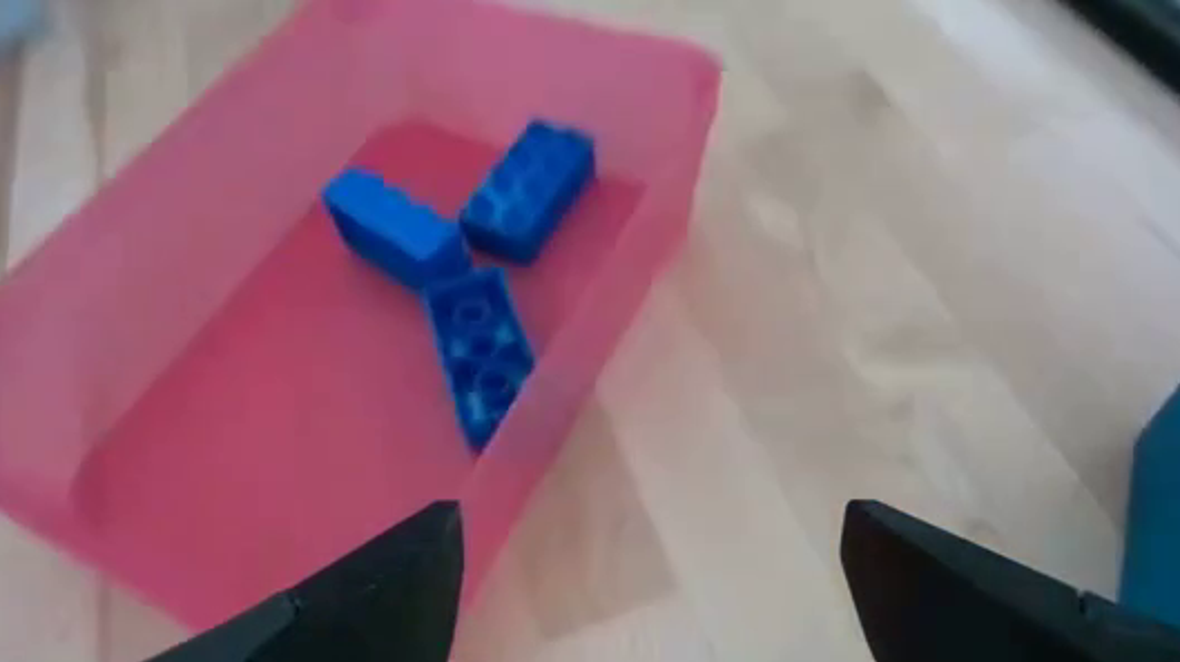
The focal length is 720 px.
Can I get the width of the blue block seen at (x=532, y=186) in cm?
Answer: 3.5 cm
Of the blue brick seen at (x=487, y=359) and the blue block seen at (x=532, y=186), which has the smaller depth?
Answer: the blue brick
